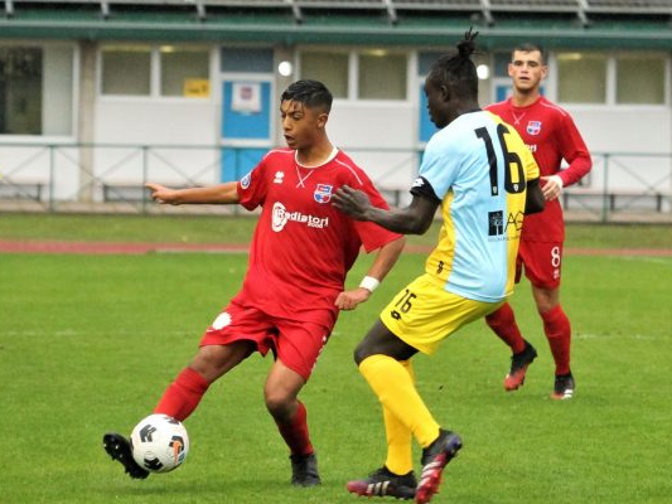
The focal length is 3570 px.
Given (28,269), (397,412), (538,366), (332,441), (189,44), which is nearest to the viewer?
(397,412)

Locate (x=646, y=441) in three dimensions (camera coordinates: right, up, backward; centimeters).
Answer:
(171, -105, -1965)

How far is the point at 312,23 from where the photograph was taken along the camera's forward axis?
235 ft

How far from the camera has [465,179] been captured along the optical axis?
50.6 ft

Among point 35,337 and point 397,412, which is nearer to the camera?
point 397,412

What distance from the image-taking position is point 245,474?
1745 centimetres

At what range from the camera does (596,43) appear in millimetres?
72208

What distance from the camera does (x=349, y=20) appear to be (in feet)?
237

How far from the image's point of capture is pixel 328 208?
1659 cm

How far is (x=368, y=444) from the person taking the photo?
1933 cm

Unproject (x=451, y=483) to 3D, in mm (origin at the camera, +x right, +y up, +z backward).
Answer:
(552, -1102, -16987)

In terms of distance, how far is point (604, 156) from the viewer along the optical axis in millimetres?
68019

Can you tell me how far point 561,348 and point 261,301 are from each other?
690 centimetres

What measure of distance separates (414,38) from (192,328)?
4034 centimetres

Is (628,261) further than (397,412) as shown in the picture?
Yes

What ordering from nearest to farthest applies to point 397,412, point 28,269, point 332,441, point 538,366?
1. point 397,412
2. point 332,441
3. point 538,366
4. point 28,269

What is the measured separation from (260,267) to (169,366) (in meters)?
9.38

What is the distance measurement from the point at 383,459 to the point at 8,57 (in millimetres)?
54835

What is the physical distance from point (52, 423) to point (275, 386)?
14.5ft

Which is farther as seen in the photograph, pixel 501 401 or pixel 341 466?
pixel 501 401

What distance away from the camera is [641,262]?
49.4 meters

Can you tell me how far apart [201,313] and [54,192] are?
35.5 metres

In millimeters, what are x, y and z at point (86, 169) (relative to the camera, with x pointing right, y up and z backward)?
(-4857, 1607, -69357)
